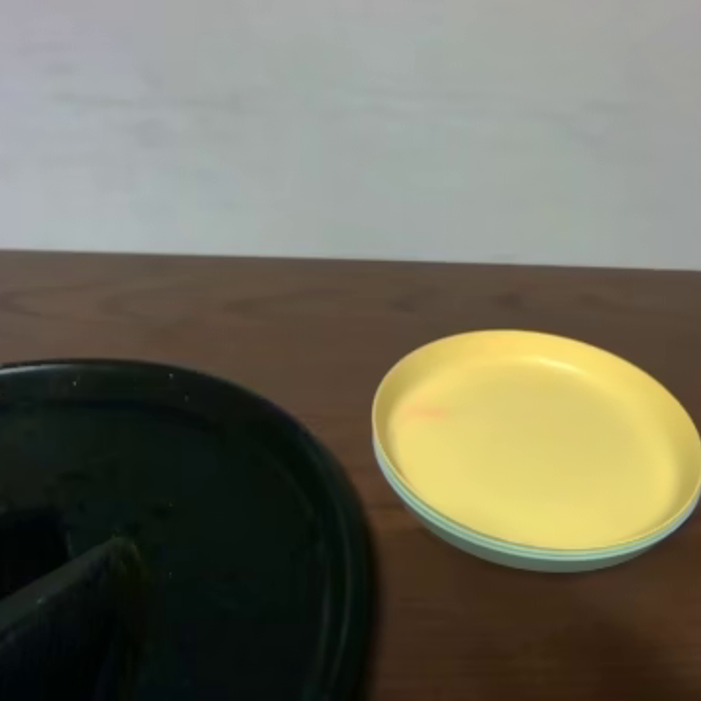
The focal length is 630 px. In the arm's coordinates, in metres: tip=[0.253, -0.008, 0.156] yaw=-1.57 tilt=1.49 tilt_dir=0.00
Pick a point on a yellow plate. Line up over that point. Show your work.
Yellow plate: pixel (538, 439)
Where the gripper would land: below the picture
Error right in the picture ≈ 0.064 m
Error up in the picture ≈ 0.238 m
Picture right, in the arm's axes = (cos(yaw), sin(yaw)) = (cos(-1.57), sin(-1.57)) = (0.001, -1.000)
Picture up, in the arm's axes = (-sin(yaw), cos(yaw)) = (1.000, 0.001)
Move = error right · picture right + error up · picture up = 0.064 · (0.001, -1.000) + 0.238 · (1.000, 0.001) = (0.238, -0.064) m
Goal = tip + move = (0.253, -0.008) + (0.238, -0.064) = (0.491, -0.072) m
Distance to move = √(0.238² + (-0.064)²) = 0.246 m
Lined up to begin with (within 0.02 m)? 0.246 ≥ 0.02, so no
